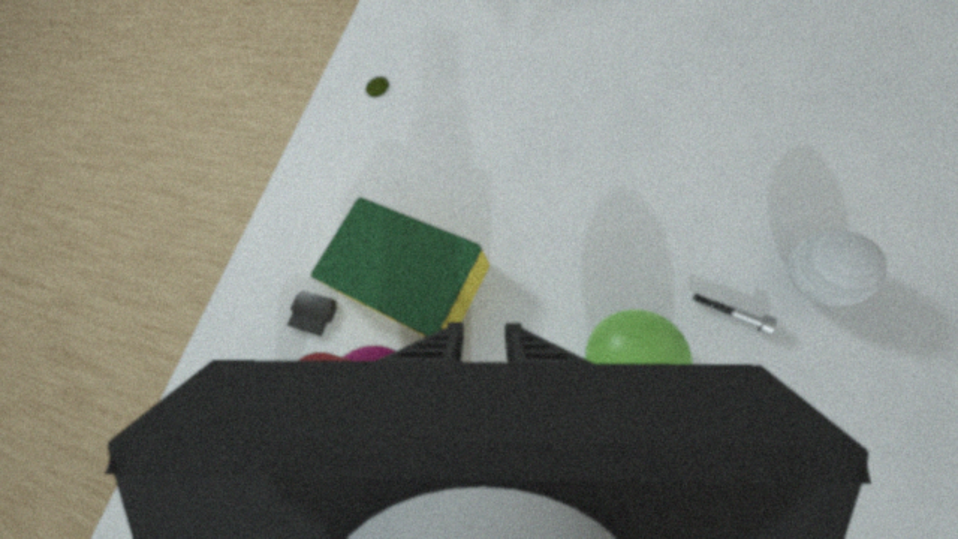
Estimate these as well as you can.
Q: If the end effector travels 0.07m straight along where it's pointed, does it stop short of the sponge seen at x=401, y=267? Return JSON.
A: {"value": true}
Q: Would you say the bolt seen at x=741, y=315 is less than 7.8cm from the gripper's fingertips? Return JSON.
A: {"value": false}
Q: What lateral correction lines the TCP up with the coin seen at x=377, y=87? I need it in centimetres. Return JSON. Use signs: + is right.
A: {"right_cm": -9.9}
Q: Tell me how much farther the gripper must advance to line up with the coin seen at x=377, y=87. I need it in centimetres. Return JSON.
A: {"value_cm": 27.5}
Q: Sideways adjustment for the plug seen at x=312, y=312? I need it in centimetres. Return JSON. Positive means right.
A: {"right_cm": -12.9}
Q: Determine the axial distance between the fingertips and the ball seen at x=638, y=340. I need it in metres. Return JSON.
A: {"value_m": 0.052}
